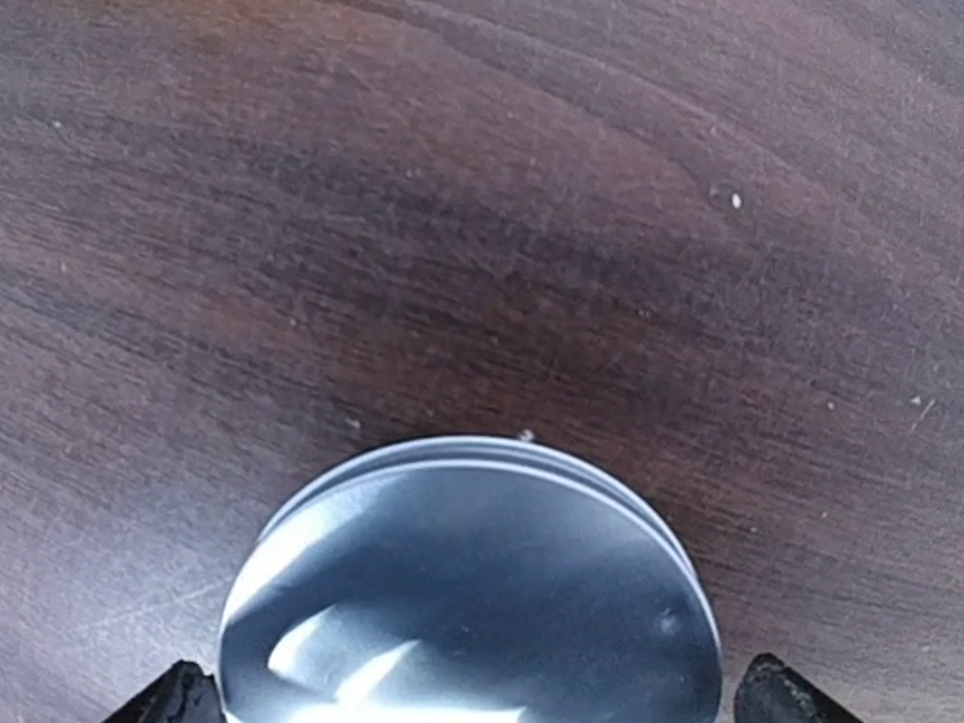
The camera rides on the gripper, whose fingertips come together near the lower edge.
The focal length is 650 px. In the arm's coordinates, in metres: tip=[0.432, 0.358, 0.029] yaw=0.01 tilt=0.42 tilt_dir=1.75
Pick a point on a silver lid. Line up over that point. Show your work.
Silver lid: at (469, 628)
Where the gripper would land: (475, 704)
Offset right in the image ≈ 0.000 m
Offset up in the image ≈ 0.018 m
Image right, in the arm's axes = (cos(yaw), sin(yaw)) = (cos(0.01), sin(0.01)) = (1.000, 0.010)
Image up, in the arm's axes = (-sin(yaw), cos(yaw)) = (-0.010, 1.000)
Move = offset right * image right + offset up * image up = 0.000 * (1.000, 0.010) + 0.018 * (-0.010, 1.000) = (0.000, 0.018) m
Goal = tip + move = (0.432, 0.358) + (0.000, 0.018) = (0.432, 0.376) m
Distance to move = sqrt(0.000^2 + 0.018^2) = 0.018 m
Lined up before moving (within 0.02 m)? 0.018 < 0.02, so yes
